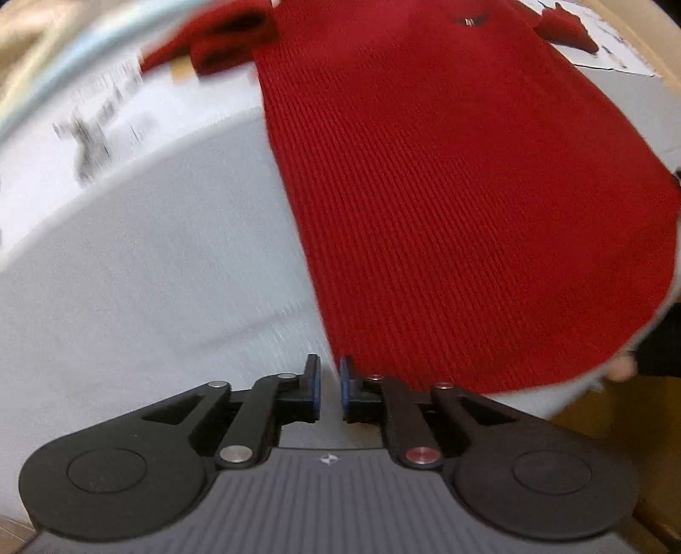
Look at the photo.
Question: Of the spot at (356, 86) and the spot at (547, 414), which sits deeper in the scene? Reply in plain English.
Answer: Between the spot at (547, 414) and the spot at (356, 86), the one that lies farther from the camera is the spot at (356, 86).

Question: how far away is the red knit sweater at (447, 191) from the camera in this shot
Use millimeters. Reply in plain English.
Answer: From the viewpoint of this photo, the red knit sweater at (447, 191) is 233 millimetres away.

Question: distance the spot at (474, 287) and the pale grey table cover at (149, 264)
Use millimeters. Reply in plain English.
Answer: The actual distance between the spot at (474, 287) and the pale grey table cover at (149, 264) is close to 249 millimetres.

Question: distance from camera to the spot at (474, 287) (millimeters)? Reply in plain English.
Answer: The depth of the spot at (474, 287) is 201 millimetres.

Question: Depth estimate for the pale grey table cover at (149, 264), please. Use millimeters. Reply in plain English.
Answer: The depth of the pale grey table cover at (149, 264) is 230 millimetres.

